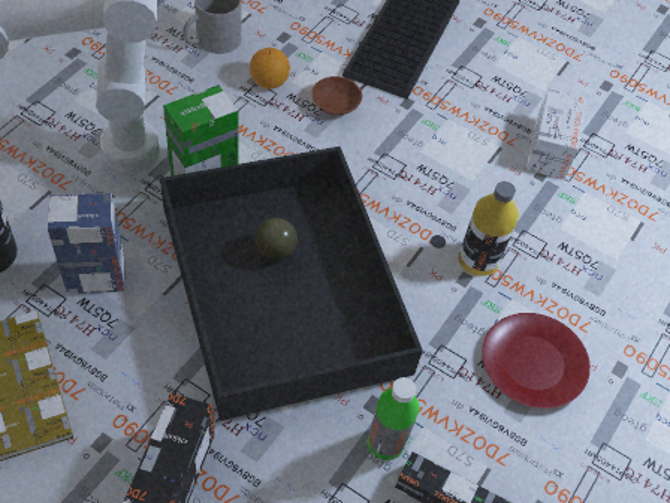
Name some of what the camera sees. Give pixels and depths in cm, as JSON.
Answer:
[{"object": "keyboard", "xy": [401, 38], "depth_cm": 176.0}, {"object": "book", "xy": [3, 391], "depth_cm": 125.6}, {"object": "bottle", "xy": [394, 419], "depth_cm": 116.2}, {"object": "box", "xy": [557, 133], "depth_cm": 155.6}]

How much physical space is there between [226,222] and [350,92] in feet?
1.208

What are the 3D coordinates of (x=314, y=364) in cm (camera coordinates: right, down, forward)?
(-3.0, 16.9, 133.8)

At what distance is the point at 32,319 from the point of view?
1328 millimetres

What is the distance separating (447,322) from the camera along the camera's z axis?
1407 mm

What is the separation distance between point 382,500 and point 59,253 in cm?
58.0

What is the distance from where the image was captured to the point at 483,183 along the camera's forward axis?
158.2 centimetres

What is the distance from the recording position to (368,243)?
1.425 metres

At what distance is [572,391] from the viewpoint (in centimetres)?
133.8

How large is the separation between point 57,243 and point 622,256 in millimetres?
907

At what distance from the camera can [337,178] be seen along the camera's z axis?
1533mm

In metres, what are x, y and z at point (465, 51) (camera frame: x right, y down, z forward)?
(0.252, -0.382, 1.774)

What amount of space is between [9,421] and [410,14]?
3.544 feet

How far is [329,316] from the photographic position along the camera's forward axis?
4.562 ft

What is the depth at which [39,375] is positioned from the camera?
4.185ft
